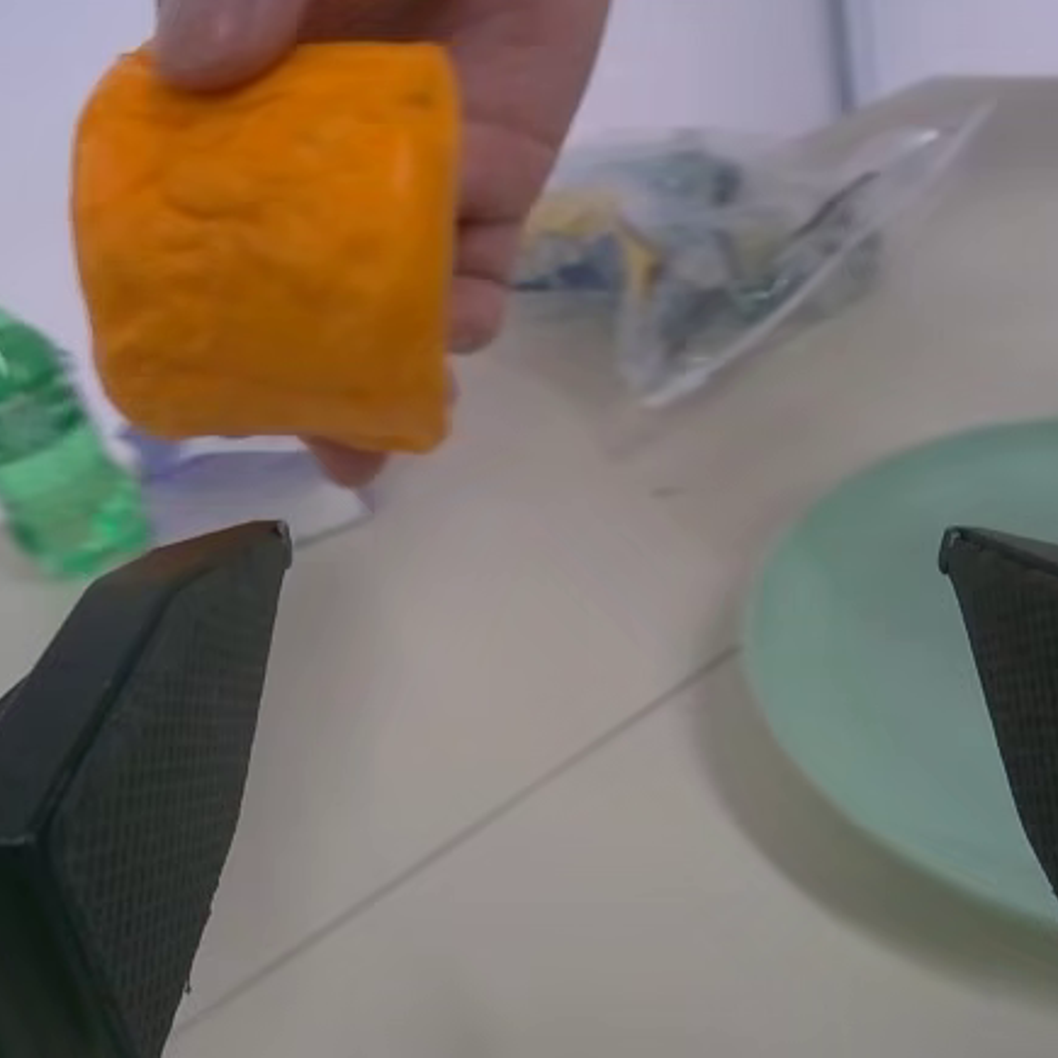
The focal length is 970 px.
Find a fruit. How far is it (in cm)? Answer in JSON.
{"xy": [278, 242], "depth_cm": 11.8}
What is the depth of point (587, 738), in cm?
29.4
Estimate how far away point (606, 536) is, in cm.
38.5
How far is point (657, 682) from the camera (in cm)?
30.6
